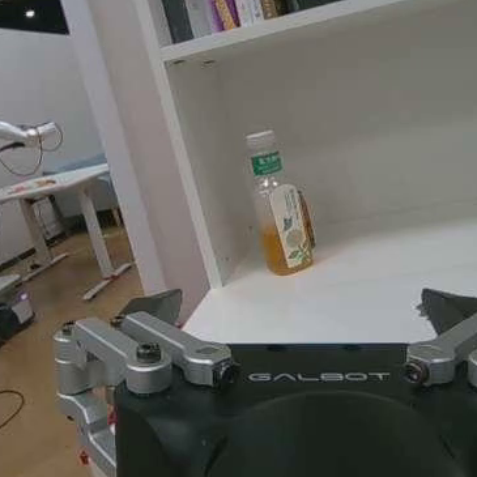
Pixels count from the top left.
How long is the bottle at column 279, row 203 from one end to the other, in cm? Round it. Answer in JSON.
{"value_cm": 20}
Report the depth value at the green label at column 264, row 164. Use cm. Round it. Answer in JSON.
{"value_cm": 70}
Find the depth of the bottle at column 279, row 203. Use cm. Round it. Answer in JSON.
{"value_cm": 70}
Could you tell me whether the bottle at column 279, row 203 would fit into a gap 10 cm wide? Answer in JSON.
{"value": true}
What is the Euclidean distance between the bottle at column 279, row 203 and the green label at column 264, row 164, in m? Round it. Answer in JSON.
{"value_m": 0.06}
